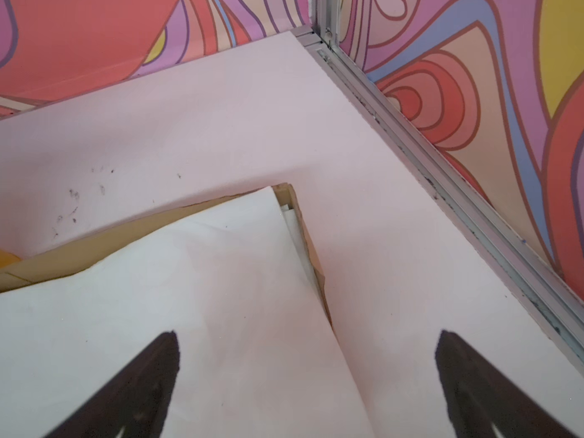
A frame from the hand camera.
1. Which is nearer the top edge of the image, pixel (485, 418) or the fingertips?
The fingertips are closer to the top edge than pixel (485, 418).
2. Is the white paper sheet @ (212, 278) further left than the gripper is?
Yes.
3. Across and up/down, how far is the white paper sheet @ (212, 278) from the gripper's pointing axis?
Move the gripper 6.2 centimetres left and 4.3 centimetres down.
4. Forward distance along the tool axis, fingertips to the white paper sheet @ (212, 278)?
Around 7.6 centimetres to go.
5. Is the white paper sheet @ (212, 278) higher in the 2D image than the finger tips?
Yes.
